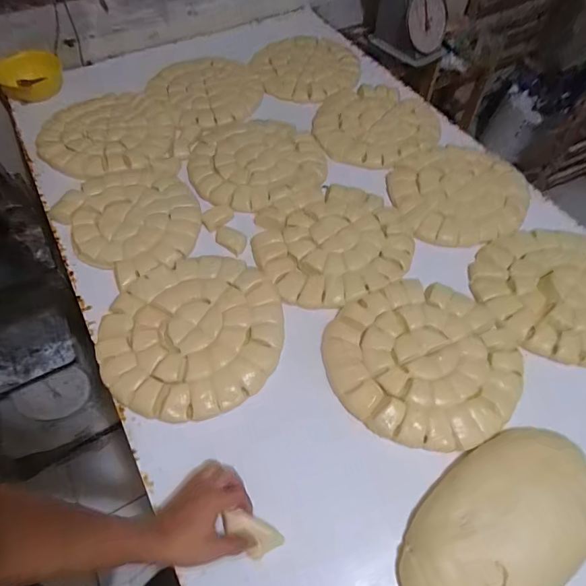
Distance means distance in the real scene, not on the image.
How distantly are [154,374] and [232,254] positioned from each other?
276mm

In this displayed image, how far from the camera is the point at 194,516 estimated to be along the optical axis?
515 mm

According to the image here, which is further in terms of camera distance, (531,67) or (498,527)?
(531,67)

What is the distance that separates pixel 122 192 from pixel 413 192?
63.3 cm

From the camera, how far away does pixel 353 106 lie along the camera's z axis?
108.0cm

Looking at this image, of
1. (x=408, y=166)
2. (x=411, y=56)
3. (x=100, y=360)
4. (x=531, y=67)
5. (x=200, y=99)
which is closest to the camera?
(x=100, y=360)

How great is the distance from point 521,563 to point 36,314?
51.26 inches

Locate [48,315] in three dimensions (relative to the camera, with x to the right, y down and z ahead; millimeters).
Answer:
(-735, 68, 1250)

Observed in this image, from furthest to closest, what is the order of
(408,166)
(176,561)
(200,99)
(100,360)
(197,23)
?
(197,23) → (200,99) → (408,166) → (100,360) → (176,561)

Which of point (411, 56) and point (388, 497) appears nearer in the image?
point (388, 497)

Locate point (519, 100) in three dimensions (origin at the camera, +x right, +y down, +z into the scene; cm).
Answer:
(108.8, -92.3, 199.7)

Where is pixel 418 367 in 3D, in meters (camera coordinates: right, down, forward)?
(0.210, 0.124, 0.696)

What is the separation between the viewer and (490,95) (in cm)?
237.9

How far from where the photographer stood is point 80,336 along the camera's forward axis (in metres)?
1.363

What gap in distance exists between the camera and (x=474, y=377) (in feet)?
2.253

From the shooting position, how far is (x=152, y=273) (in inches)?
31.09

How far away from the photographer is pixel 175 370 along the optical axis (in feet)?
2.234

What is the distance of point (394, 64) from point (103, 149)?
1.027m

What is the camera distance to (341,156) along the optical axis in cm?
97.4

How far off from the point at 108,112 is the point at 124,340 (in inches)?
24.42

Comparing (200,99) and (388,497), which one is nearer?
(388,497)

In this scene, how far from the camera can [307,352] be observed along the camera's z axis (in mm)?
770

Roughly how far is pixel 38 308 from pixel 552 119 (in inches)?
88.35
